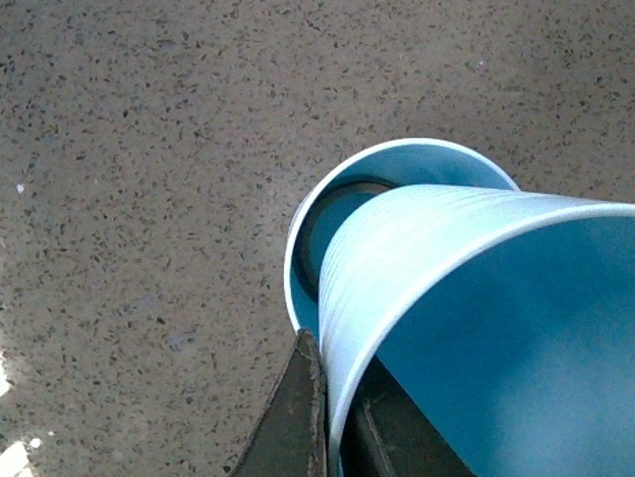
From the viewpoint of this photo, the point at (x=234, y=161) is 8.9 in away.
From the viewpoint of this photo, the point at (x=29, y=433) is 8.7 in away.
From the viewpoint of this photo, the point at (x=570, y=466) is 5.0 in away.
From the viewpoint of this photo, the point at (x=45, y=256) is 8.5 in away.
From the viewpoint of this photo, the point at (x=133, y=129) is 8.5 in away.
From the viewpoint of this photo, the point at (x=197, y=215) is 8.8 in away.
